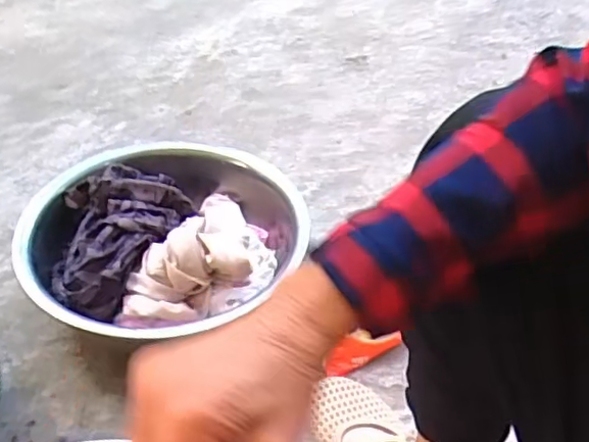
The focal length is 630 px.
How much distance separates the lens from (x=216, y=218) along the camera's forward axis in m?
0.886

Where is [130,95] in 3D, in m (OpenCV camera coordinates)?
(-0.362, -0.276, 1.377)

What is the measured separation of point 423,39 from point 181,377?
149.6 cm

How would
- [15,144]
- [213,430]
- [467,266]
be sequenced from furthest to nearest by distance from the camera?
[15,144]
[467,266]
[213,430]

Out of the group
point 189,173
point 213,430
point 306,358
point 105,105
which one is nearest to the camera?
point 213,430

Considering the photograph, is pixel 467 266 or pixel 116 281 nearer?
pixel 467 266

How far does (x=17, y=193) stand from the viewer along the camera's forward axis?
1.074 m

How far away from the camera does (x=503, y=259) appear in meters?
0.342

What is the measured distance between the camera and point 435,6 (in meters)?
1.784

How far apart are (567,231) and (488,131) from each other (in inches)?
2.72

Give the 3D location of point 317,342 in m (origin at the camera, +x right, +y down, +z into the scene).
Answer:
(0.011, 0.056, 0.294)

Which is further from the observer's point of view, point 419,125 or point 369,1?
point 369,1

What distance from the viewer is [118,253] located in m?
0.776

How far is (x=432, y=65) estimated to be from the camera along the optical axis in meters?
1.518

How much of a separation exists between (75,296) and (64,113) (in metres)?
0.662

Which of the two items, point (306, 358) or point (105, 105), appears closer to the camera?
point (306, 358)

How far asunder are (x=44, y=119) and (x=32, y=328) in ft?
1.890

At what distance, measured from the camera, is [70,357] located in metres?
0.796

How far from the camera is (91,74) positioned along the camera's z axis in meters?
1.373

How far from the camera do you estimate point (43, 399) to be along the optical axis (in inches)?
29.48

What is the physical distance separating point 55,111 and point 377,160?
67.1 centimetres

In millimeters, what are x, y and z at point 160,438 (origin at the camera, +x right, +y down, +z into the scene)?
(-54, 89, 254)

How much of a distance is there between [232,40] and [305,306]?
142.2 cm
